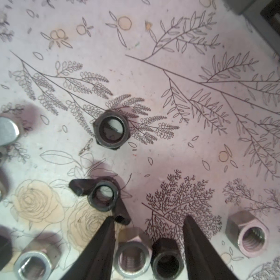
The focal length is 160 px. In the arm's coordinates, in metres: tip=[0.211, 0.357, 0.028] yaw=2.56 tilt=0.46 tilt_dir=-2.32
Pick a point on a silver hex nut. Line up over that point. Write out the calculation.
Silver hex nut: pixel (132, 257)
Going straight down, the gripper lands at: (145, 212)
Gap right in the image ≈ -0.008 m
Gap up in the image ≈ -0.024 m
Image right, in the arm's axes = (cos(yaw), sin(yaw)) = (cos(2.56), sin(2.56)) = (-0.836, 0.549)
Image up, in the arm's axes = (-sin(yaw), cos(yaw)) = (-0.549, -0.836)
Move = gap right × image right + gap up × image up = -0.008 × (-0.836, 0.549) + (-0.024) × (-0.549, -0.836) = (0.020, 0.016) m
New position = tip + move = (0.211, 0.357) + (0.020, 0.016) = (0.231, 0.373) m
Length of the move = √(0.020² + 0.016²) = 0.026 m
Lined up already (within 0.02 m)? 0.026 ≥ 0.02, so no
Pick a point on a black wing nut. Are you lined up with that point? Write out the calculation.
Black wing nut: pixel (102, 196)
Going straight down, the gripper lands at: (145, 212)
Gap right in the image ≈ -0.029 m
Gap up in the image ≈ 0.012 m
Image right, in the arm's axes = (cos(yaw), sin(yaw)) = (cos(2.56), sin(2.56)) = (-0.836, 0.549)
Image up, in the arm's axes = (-sin(yaw), cos(yaw)) = (-0.549, -0.836)
Move = gap right × image right + gap up × image up = -0.029 × (-0.836, 0.549) + 0.012 × (-0.549, -0.836) = (0.018, -0.026) m
New position = tip + move = (0.211, 0.357) + (0.018, -0.026) = (0.229, 0.331) m
Length of the move = √(0.018² + (-0.026)²) = 0.032 m
Lined up (within 0.02 m)? 0.032 ≥ 0.02, so no
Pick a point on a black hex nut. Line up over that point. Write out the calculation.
Black hex nut: pixel (166, 258)
Going straight down, the gripper lands at: (145, 212)
Gap right in the image ≈ 0.014 m
Gap up in the image ≈ -0.027 m
Image right, in the arm's axes = (cos(yaw), sin(yaw)) = (cos(2.56), sin(2.56)) = (-0.836, 0.549)
Image up, in the arm's axes = (-sin(yaw), cos(yaw)) = (-0.549, -0.836)
Move = gap right × image right + gap up × image up = 0.014 × (-0.836, 0.549) + (-0.027) × (-0.549, -0.836) = (0.003, 0.030) m
New position = tip + move = (0.211, 0.357) + (0.003, 0.030) = (0.214, 0.387) m
Length of the move = √(0.003² + 0.030²) = 0.030 m
Lined up already (within 0.02 m)? 0.030 ≥ 0.02, so no
